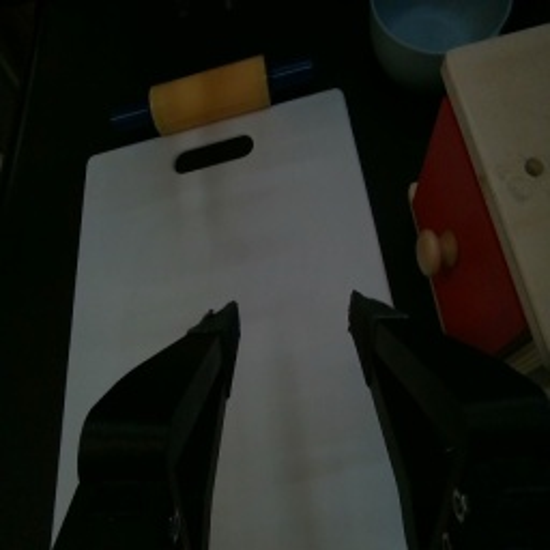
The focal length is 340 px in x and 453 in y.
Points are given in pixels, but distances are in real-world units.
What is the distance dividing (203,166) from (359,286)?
170 millimetres

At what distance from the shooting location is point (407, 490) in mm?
101

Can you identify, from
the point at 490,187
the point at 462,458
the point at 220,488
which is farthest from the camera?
the point at 220,488

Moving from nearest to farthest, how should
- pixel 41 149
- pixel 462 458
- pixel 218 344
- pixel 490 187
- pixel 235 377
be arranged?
pixel 462 458
pixel 218 344
pixel 490 187
pixel 235 377
pixel 41 149

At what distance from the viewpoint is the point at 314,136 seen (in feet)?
1.034

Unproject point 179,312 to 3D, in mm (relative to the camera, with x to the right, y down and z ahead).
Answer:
(-81, 22, 277)

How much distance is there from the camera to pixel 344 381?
0.242 meters

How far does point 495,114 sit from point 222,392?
174mm

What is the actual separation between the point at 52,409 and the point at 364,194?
0.943 ft

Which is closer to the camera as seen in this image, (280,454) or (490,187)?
(490,187)

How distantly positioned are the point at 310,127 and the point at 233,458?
22.7cm

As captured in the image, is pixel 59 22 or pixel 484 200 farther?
pixel 59 22

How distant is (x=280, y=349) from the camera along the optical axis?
0.256 m

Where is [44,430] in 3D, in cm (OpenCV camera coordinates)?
(-18.3, 9.1, 26.1)

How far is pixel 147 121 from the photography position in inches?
12.77

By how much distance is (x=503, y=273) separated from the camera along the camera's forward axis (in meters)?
0.162

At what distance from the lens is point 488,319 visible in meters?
0.180

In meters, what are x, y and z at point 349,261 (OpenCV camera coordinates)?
(0.058, -0.009, 0.271)

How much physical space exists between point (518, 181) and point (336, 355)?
0.138m

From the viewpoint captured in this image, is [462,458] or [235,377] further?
[235,377]

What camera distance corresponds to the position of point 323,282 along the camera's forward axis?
26.8cm

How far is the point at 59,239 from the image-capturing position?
31.9cm

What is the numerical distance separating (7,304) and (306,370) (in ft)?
0.904
